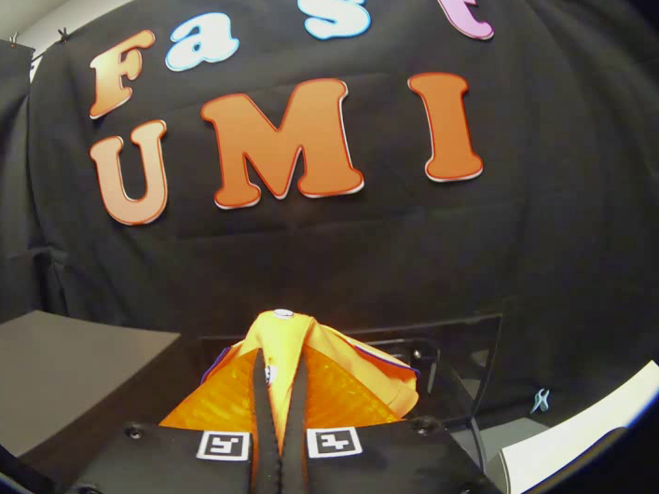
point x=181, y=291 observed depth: 80 centimeters
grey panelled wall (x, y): not in this picture
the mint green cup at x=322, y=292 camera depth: not found
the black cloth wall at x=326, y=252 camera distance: 76 centimeters
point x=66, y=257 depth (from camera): 73 centimeters
